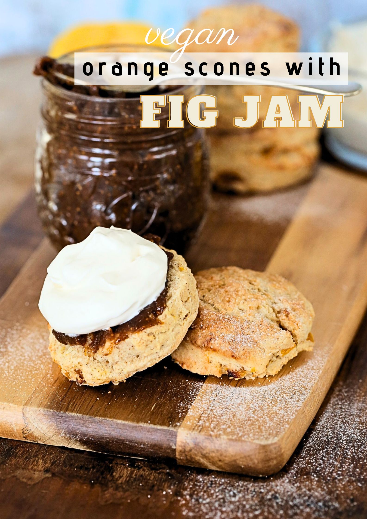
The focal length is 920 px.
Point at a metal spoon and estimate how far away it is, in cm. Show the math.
Pixel: (229, 79)
Edge pixels: (52, 72), (359, 87)
Apparent size = sqrt((359 - 52)^2 + (87 - 72)^2) = 307 px
Real size ≈ 14.4 cm
Distance = focal length * real size / apparent size = 920 * 14.4 / 307 = 43.2 cm
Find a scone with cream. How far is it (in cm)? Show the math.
Pixel: (115, 305)
Edge pixels: (54, 361), (176, 253)
Apparent size = sqrt((176 - 54)^2 + (361 - 253)^2) = 163 px
Real size ≈ 6.6 cm
Distance = focal length * real size / apparent size = 920 * 6.6 / 163 = 37.3 cm
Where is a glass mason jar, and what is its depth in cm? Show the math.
Pixel: (118, 169)
Edge pixels: (37, 142), (206, 197)
Apparent size = sqrt((206 - 37)^2 + (197 - 142)^2) = 178 px
Real size ≈ 8.3 cm
Distance = focal length * real size / apparent size = 920 * 8.3 / 178 = 42.9 cm
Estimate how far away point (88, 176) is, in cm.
42.6
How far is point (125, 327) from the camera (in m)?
0.372
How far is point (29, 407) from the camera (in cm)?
38.3
